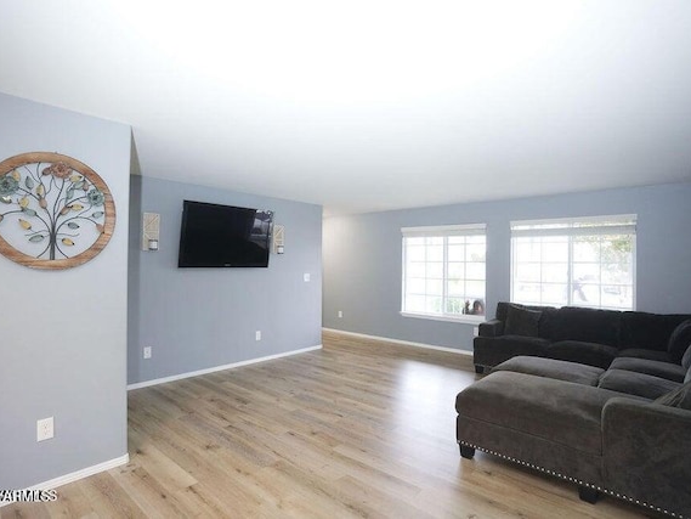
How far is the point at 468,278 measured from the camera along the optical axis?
6147mm

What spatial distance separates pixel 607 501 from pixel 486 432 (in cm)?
74

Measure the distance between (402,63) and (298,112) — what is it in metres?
0.83

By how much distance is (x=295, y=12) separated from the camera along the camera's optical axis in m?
1.51

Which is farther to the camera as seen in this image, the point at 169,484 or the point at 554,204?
the point at 554,204

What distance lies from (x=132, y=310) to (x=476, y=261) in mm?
4876

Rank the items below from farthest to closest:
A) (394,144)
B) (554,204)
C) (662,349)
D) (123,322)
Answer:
(554,204)
(662,349)
(394,144)
(123,322)

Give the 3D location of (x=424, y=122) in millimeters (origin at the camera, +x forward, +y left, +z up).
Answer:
(2639, -543, 950)

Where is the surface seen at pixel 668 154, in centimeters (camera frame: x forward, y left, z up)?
(344, -285, 92)

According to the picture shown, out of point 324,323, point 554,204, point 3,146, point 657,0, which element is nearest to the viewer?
point 657,0

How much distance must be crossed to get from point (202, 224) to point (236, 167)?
42.5 inches

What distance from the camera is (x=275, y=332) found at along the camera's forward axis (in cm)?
566

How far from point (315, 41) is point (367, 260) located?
569cm

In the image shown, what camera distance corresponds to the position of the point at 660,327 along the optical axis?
4271 mm

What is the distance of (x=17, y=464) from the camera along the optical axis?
2.21 metres

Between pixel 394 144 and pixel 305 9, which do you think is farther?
pixel 394 144

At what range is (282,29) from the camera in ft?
5.31

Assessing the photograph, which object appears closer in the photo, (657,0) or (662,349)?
(657,0)

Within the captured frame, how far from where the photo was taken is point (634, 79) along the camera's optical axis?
206 cm

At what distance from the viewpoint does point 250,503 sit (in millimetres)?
2222

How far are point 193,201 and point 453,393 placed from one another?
3.80 meters

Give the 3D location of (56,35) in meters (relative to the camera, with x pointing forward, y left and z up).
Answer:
(1.64, 1.28, 0.99)

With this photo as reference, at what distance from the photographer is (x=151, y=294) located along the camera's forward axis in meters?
4.32
